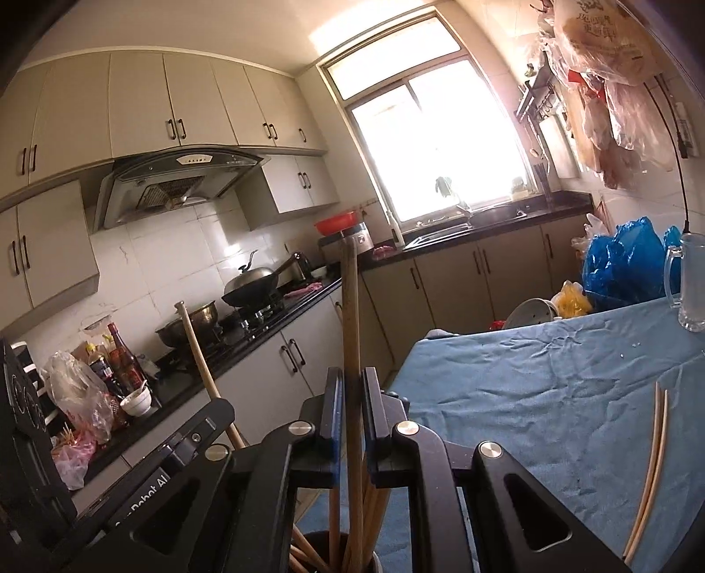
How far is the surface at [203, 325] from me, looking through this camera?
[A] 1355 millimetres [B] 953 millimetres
B
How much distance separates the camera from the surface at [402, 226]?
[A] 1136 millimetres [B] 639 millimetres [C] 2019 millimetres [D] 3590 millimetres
C
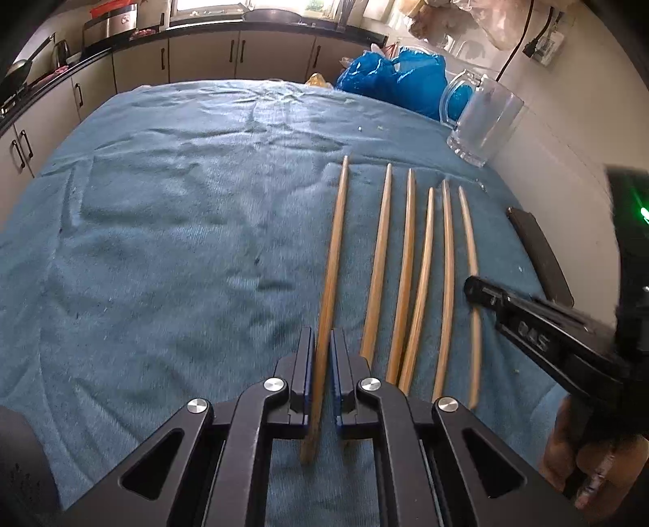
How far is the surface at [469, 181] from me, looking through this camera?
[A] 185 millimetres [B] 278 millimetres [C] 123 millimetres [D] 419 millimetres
B
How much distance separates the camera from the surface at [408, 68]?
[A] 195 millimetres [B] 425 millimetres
B
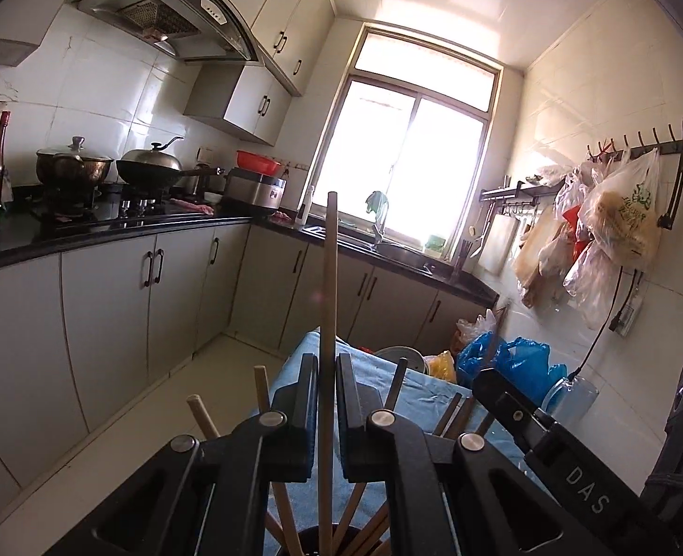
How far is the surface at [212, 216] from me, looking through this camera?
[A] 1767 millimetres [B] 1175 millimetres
B
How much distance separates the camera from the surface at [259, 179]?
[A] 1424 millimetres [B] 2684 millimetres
A
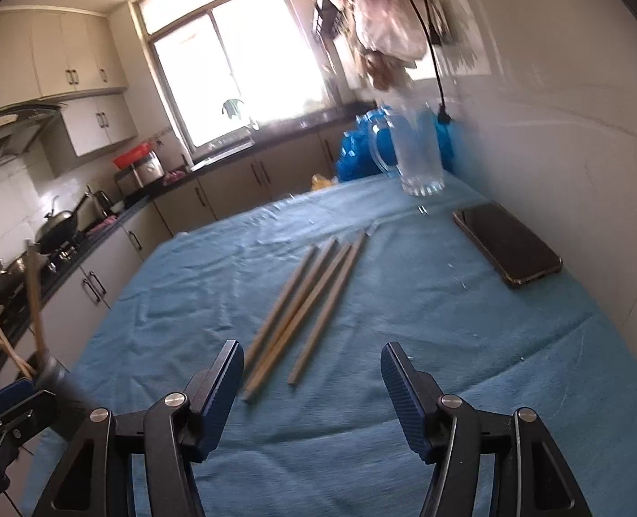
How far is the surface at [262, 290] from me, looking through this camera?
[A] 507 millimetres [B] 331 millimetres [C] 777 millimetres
B
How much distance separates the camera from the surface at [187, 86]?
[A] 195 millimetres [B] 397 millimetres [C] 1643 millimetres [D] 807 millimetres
C
